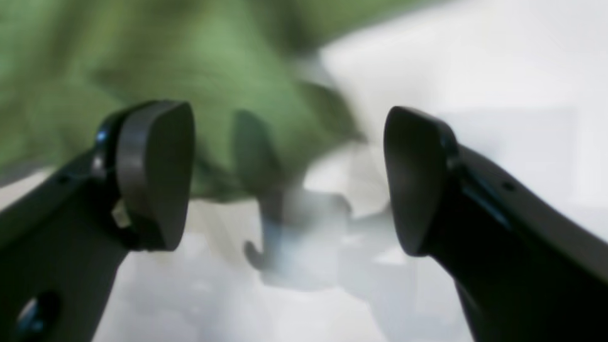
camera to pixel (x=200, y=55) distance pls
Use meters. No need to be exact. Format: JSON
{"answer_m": 0.15}
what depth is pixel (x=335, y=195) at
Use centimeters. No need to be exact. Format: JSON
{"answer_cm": 16}
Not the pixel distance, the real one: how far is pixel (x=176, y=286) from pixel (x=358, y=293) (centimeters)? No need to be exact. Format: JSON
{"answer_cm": 11}
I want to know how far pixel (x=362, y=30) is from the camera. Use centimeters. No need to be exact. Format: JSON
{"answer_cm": 13}
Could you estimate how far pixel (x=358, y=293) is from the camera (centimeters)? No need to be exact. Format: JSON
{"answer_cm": 17}
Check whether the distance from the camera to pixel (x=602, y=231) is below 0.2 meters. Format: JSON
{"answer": true}
